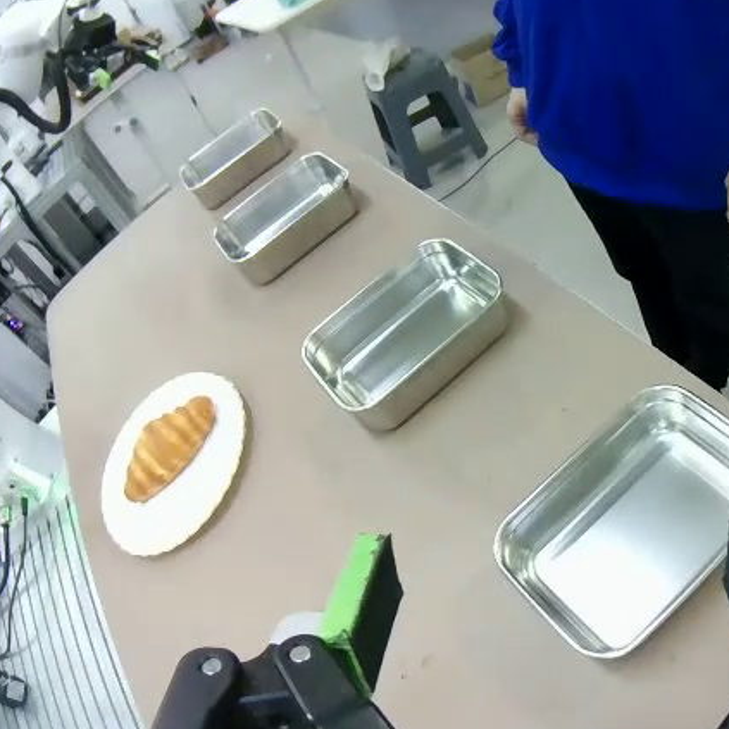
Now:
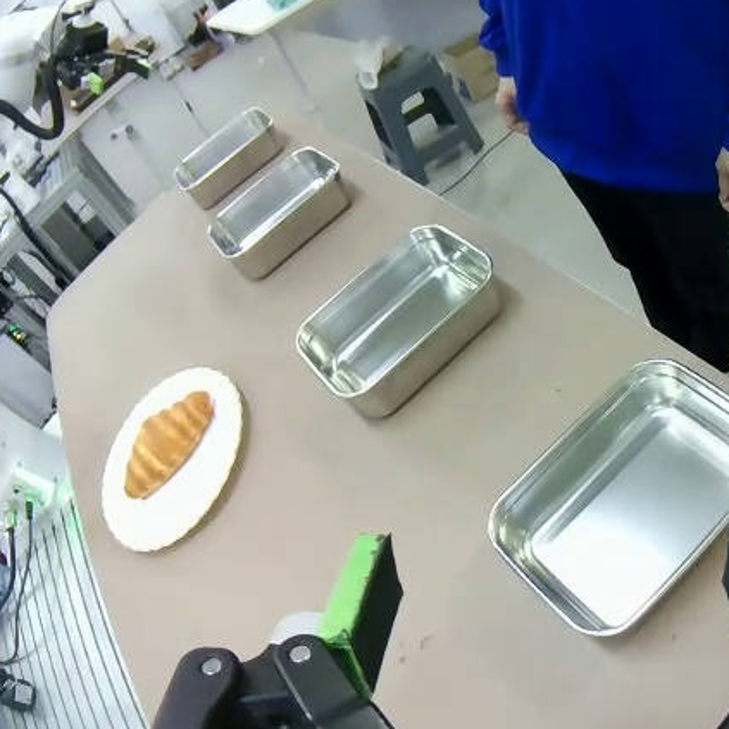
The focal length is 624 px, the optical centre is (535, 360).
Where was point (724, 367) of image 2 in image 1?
[721, 383]
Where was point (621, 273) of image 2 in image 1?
[622, 285]
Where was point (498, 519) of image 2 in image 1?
[503, 540]
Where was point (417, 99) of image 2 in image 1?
[423, 102]
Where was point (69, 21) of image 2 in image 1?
[76, 15]
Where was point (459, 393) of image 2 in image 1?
[465, 409]
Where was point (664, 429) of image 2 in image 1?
[668, 454]
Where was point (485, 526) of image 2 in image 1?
[490, 546]
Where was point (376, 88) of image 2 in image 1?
[382, 90]
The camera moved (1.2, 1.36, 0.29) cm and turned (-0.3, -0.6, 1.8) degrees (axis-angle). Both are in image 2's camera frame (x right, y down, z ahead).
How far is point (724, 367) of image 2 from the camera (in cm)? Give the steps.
In image 1: (721, 383)
Lens distortion: small
Corrected for the turn = (721, 383) rotated by (0.3, 0.6, -1.8) degrees = (729, 374)
Disparity in y = 374 - 367 = 7 px, too small to triangulate
Depth ≈ 131.3 cm
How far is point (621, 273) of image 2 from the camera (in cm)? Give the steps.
In image 1: (622, 285)
Lens distortion: small
Corrected for the turn = (622, 285) rotated by (0.3, 0.6, -1.8) degrees = (626, 279)
Disparity in y = 279 - 273 = 6 px, too small to triangulate
Depth ≈ 177.3 cm
